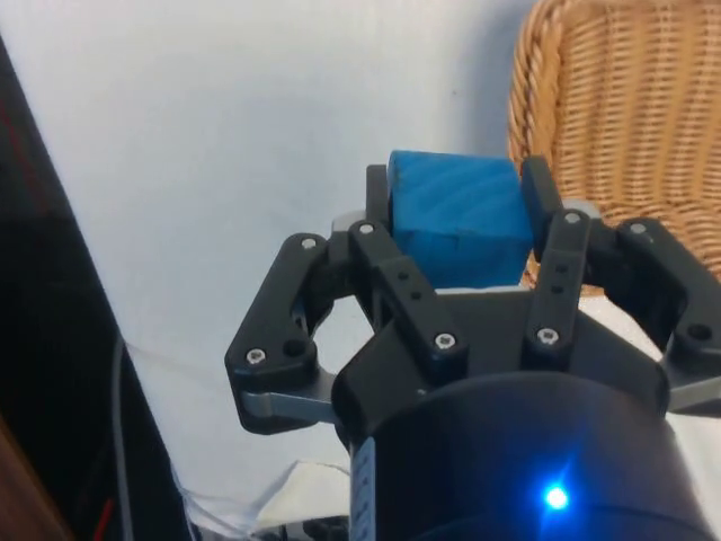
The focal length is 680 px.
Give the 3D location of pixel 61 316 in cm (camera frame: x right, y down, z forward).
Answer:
(-67.2, 7.4, 153.9)

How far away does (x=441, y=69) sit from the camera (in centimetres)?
40.1

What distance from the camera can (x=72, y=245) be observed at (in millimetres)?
1542

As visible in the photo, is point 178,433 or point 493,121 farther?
point 178,433

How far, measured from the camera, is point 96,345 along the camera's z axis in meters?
1.57

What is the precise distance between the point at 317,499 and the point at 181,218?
363 millimetres

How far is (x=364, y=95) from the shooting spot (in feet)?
1.36

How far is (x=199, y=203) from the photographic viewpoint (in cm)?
48.3

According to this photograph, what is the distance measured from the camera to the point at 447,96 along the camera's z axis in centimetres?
41.1

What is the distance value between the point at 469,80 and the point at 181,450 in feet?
1.57

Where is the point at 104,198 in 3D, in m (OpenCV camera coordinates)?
(-0.183, -0.059, 0.488)

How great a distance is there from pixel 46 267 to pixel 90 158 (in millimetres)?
1189

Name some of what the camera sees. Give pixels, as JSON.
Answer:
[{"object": "blue block", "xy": [461, 215]}]

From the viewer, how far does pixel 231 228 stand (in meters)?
0.49

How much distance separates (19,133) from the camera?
54.15 inches

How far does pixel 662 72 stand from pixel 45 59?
1.183 feet

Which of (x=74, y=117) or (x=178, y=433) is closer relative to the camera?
(x=74, y=117)

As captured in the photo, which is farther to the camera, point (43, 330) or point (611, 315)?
point (43, 330)
